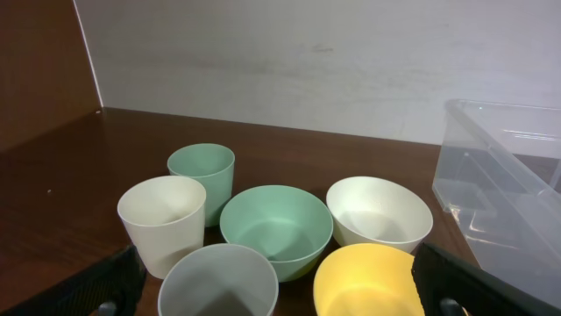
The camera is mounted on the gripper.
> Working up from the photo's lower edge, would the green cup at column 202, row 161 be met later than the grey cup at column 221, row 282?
yes
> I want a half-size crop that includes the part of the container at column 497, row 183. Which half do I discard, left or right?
left
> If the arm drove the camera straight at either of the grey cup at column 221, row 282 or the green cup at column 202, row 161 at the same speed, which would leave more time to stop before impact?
the green cup
